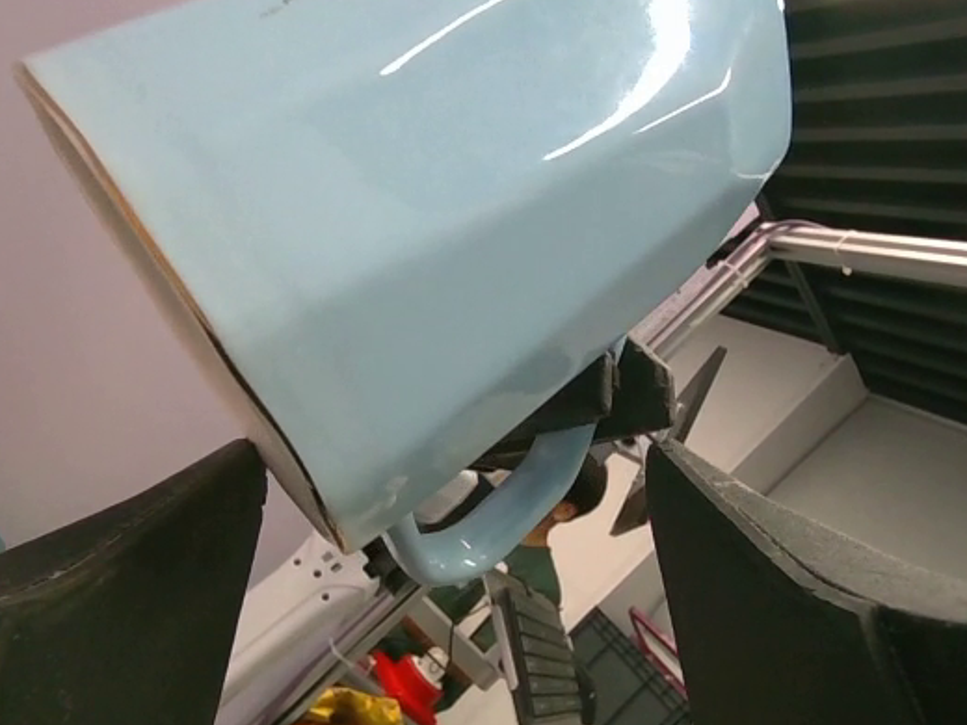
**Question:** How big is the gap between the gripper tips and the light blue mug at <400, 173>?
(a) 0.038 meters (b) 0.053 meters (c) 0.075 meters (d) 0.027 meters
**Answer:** c

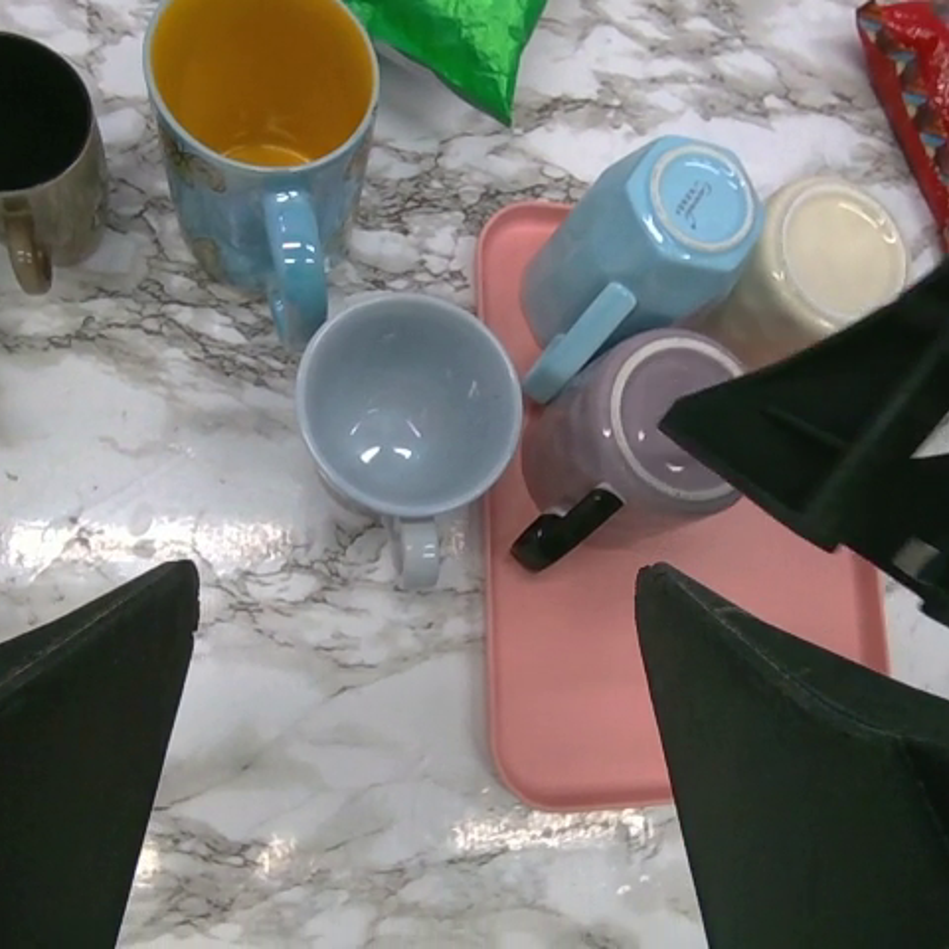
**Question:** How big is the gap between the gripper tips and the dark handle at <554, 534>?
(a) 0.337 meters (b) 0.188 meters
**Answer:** b

